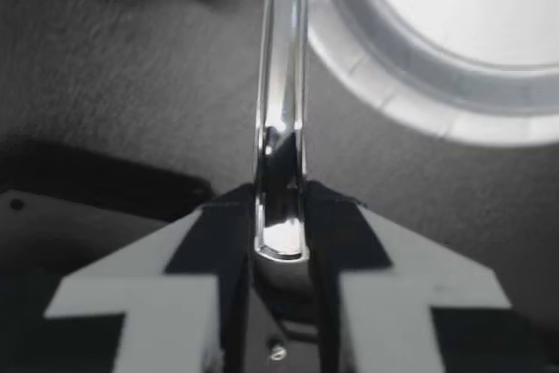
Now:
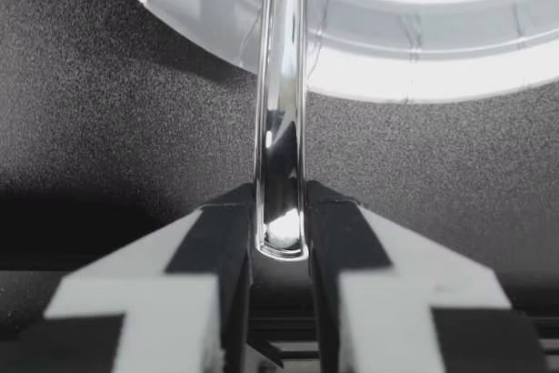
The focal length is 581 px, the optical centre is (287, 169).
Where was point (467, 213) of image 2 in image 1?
[456, 234]
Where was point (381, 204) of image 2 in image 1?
[400, 214]
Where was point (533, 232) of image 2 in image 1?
[495, 259]
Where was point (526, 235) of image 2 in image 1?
[491, 261]
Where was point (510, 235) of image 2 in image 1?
[480, 259]
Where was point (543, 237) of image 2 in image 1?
[501, 265]
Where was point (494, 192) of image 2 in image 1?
[479, 220]
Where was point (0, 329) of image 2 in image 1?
[76, 266]
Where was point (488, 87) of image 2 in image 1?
[501, 137]
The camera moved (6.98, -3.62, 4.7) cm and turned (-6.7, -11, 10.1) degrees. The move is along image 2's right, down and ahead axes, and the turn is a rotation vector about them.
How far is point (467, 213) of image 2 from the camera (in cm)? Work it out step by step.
Same point in image 1: (456, 234)
Lens distortion: small
Without the rotation = (456, 234) rotated by (6.7, 11, -10.1) degrees = (588, 125)
Parallax in x = 588 − 467 = 121 px
Pixels from centre = 588 − 287 = 301 px
Depth = (focal length × move right − pixels from centre × move ahead) / parallax = (581 × 6.98 − 301 × 4.7) / 121 = (4055.38 − 1414.7) / 121 = 2640.68 / 121 = 21.8 cm
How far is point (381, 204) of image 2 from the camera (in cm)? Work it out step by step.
Same point in image 1: (400, 214)
Lens distortion: small
Without the rotation = (400, 214) rotated by (6.7, 11, -10.1) degrees = (522, 115)
Parallax in x = 522 − 381 = 141 px
Pixels from centre = 522 − 287 = 235 px
Depth = (focal length × move right − pixels from centre × move ahead) / parallax = (581 × 6.98 − 235 × 4.7) / 141 = (4055.38 − 1104.5) / 141 = 2950.88 / 141 = 20.9 cm
